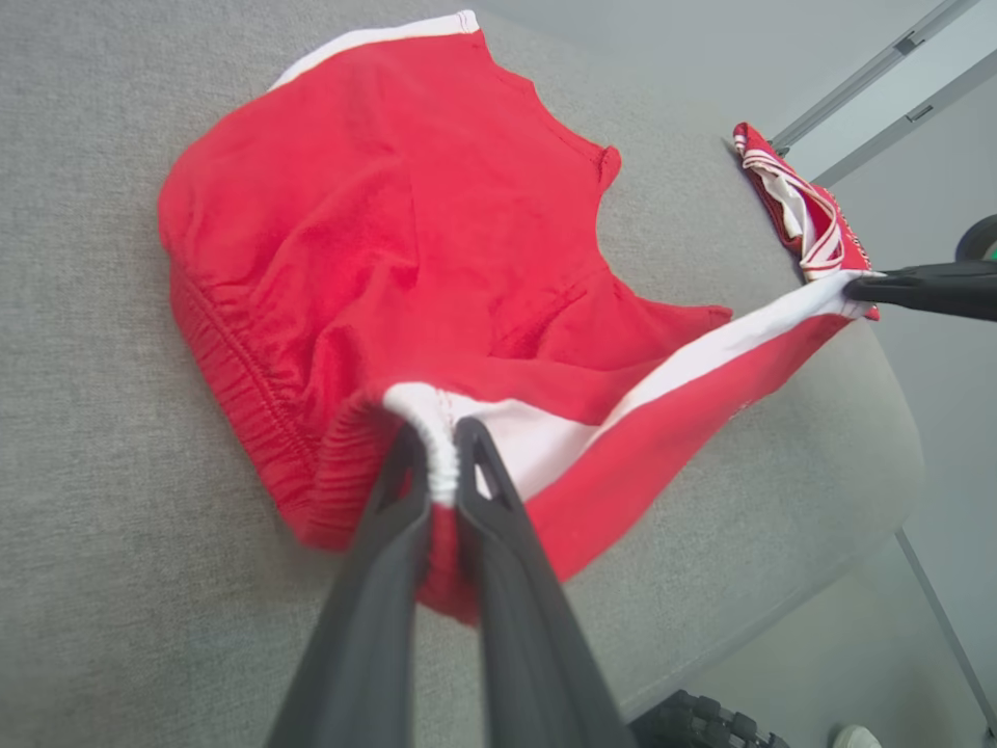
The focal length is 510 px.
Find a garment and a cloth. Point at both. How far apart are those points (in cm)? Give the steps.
Garment: pixel (400, 294), depth ≈ 20.0 cm
Cloth: pixel (815, 235), depth ≈ 45.7 cm
Offset across the image ≈ 37.1 cm
Depth offset = 45.7 - 20.0 = 25.7 cm
Total distance = sqrt(offset across the image^2 + depth offset^2) = sqrt(37.1^2 + 25.7^2) = 45.1 cm
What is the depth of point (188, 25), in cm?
23.3
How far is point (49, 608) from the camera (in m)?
0.13
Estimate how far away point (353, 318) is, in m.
0.17
